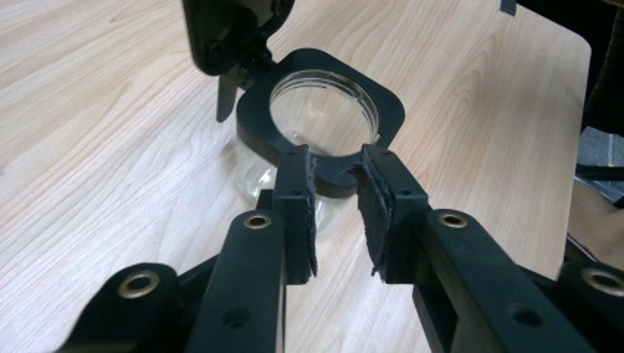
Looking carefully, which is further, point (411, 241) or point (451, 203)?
point (451, 203)

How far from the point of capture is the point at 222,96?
0.19 meters

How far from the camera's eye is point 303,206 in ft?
0.26

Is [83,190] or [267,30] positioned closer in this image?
[267,30]

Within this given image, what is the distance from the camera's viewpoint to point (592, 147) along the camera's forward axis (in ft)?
4.14

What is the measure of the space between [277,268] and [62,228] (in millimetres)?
193

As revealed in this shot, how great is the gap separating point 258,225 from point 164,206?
6.17 inches

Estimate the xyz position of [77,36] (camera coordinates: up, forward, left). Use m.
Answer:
(0.117, 0.262, 0.194)

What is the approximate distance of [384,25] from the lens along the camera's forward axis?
34.9cm

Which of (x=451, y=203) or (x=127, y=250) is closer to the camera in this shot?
(x=127, y=250)

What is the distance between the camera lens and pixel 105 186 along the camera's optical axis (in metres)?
0.21

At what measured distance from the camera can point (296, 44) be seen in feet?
1.01

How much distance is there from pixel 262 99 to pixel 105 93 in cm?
16.0

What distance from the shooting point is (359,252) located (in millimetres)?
218

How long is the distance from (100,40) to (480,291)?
323mm

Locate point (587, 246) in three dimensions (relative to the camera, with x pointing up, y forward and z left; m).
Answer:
(-0.060, 0.273, -0.238)

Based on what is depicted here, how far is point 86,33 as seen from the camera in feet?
0.87

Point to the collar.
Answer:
[253,121]
